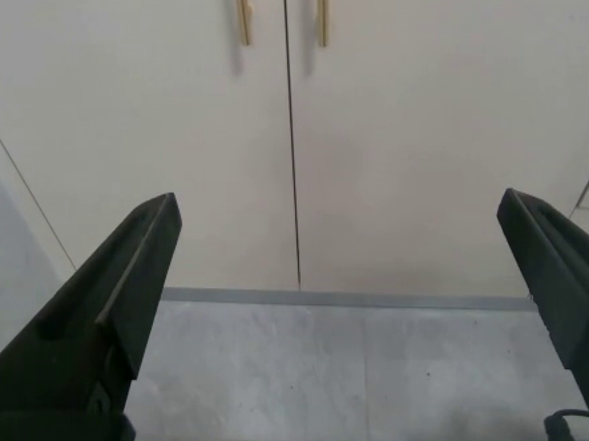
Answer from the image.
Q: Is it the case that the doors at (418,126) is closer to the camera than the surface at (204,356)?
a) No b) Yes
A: b
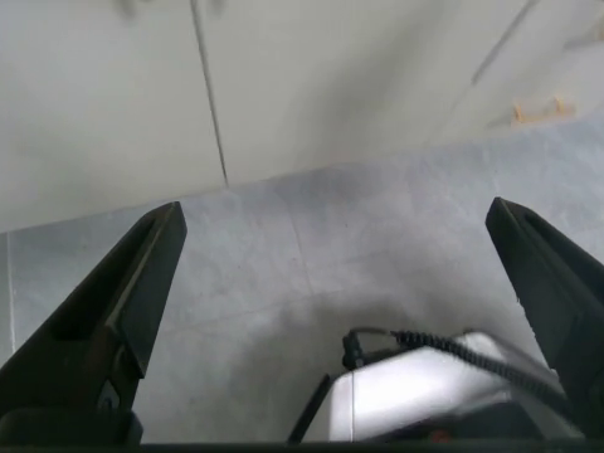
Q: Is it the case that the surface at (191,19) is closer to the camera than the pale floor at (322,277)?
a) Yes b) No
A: a
